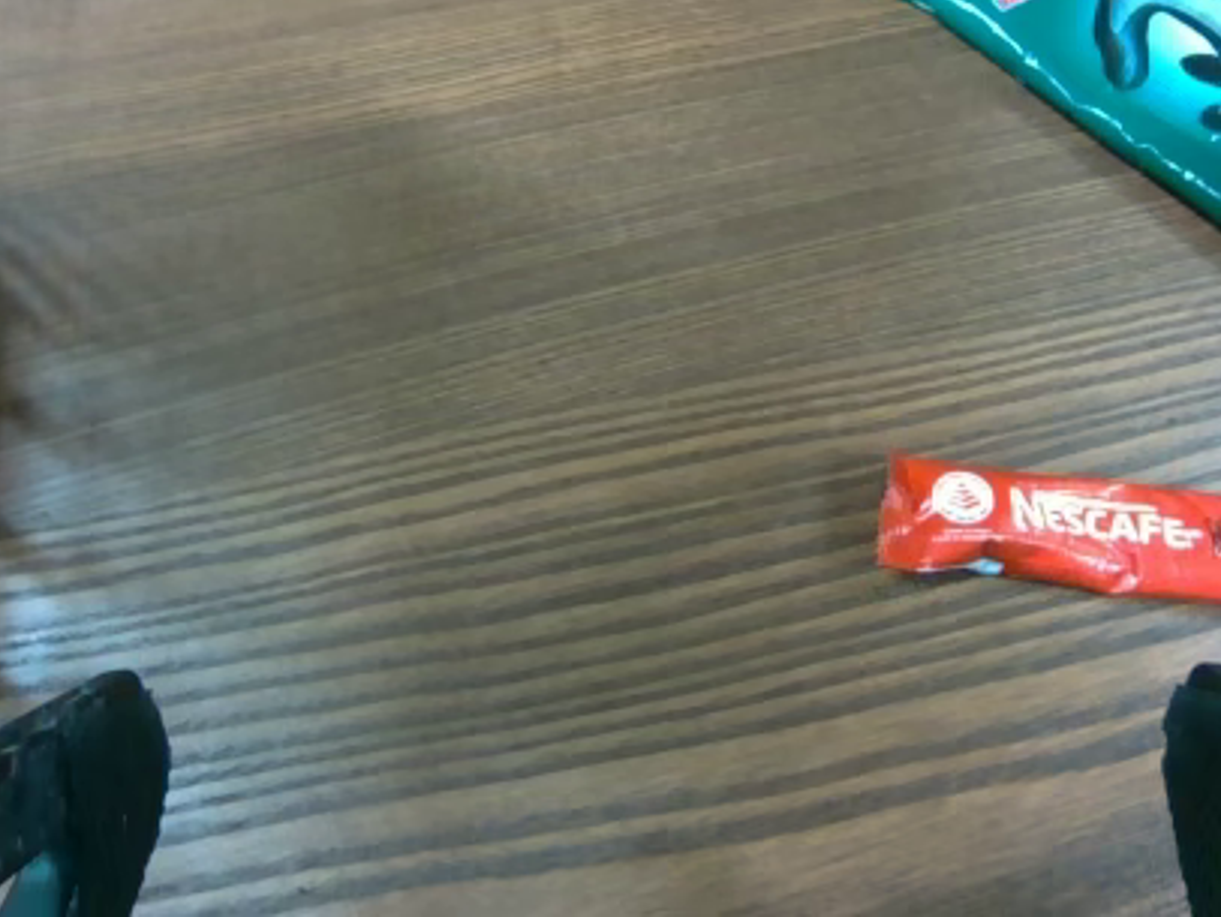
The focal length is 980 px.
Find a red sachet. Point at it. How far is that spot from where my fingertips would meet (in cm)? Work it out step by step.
Where the fingertips would meet: pixel (663, 724), depth ≈ 9.5 cm
Red sachet: pixel (1099, 536), depth ≈ 24.6 cm
Ahead = object depth - fingertip depth = 24.6 - 9.5 = 15.1 cm
Right of the fingertips ≈ 10.9 cm
Down from the fingertips ≈ 0.6 cm
Distance = √(ahead² + right² + down²) = √(15.1² + 10.9² + 0.6²) = 18.6 cm
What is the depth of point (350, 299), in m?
0.28
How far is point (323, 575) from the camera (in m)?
0.24
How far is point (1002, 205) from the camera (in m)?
0.31
